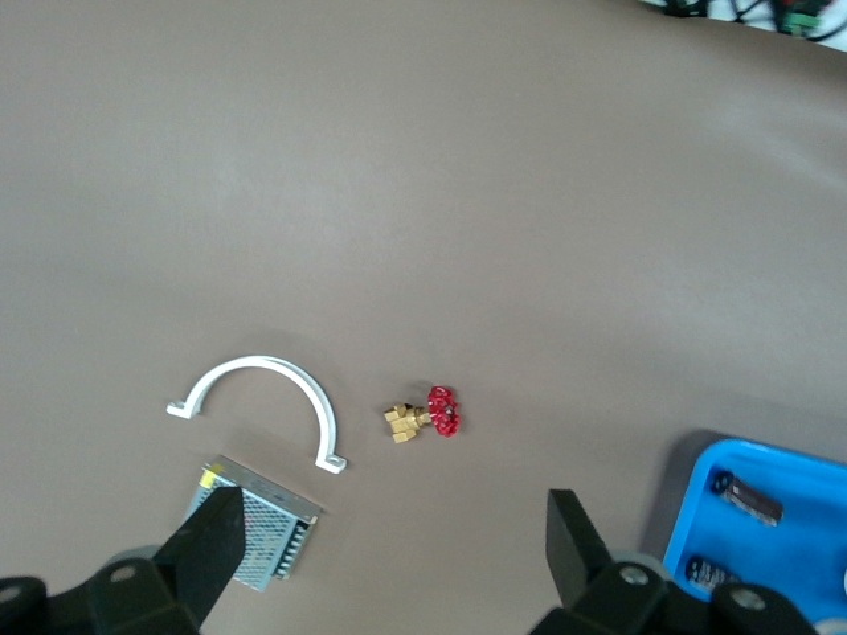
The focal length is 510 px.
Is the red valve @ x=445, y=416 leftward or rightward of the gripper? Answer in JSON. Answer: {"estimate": "right"}
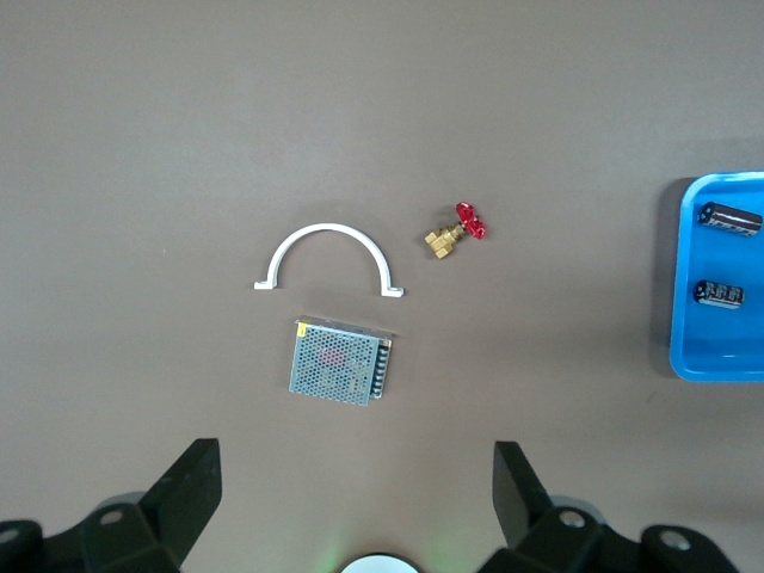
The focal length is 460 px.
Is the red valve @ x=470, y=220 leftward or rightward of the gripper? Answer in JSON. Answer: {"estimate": "right"}
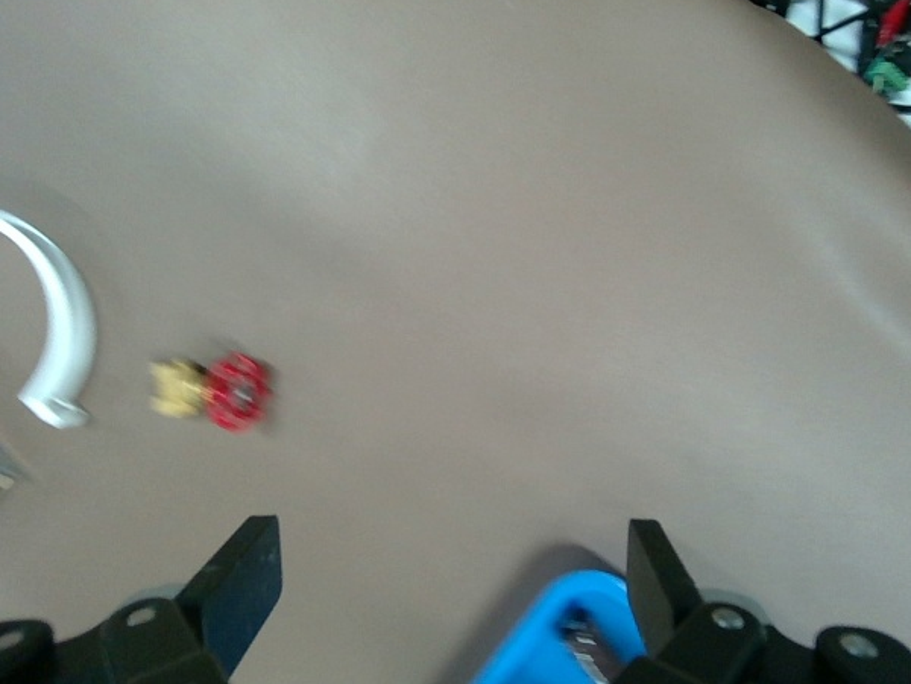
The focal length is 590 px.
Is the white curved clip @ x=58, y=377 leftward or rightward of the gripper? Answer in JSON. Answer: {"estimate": "left"}
